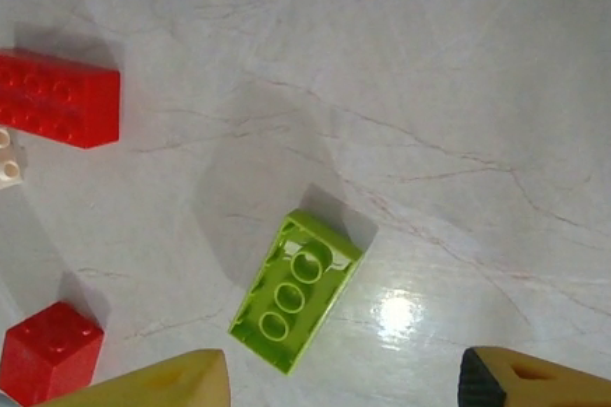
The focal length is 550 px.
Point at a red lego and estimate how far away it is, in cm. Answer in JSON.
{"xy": [60, 100], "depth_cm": 22.0}
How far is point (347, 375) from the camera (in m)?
0.229
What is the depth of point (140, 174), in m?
0.244
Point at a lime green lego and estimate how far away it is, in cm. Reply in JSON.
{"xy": [309, 263], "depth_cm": 21.1}
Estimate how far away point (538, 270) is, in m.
0.189
